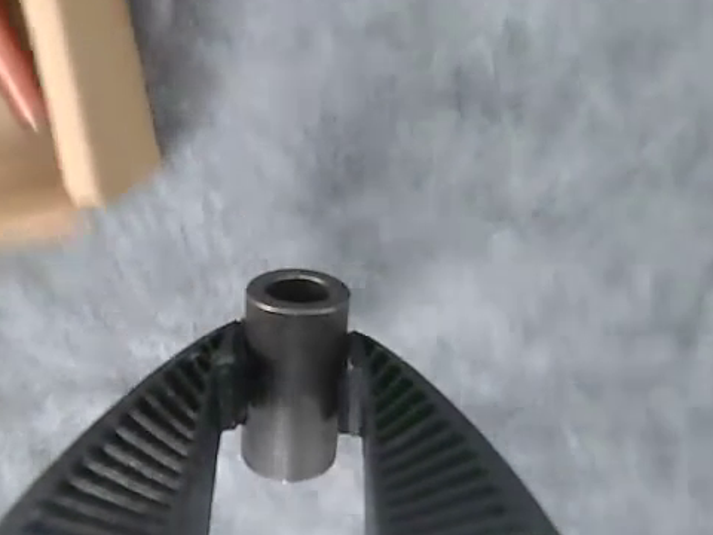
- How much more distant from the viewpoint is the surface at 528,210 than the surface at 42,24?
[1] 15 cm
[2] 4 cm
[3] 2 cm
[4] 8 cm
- [2]
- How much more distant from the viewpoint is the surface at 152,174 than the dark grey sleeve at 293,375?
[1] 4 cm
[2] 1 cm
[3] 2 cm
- [1]
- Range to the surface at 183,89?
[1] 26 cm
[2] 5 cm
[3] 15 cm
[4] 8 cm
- [3]
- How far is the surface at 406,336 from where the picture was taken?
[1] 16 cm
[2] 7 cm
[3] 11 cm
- [1]
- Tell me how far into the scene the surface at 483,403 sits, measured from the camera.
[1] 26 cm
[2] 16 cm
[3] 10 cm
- [2]
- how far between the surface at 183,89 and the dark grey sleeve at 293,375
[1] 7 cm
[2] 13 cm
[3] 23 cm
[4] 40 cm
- [1]
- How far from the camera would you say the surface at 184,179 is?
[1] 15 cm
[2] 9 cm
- [1]
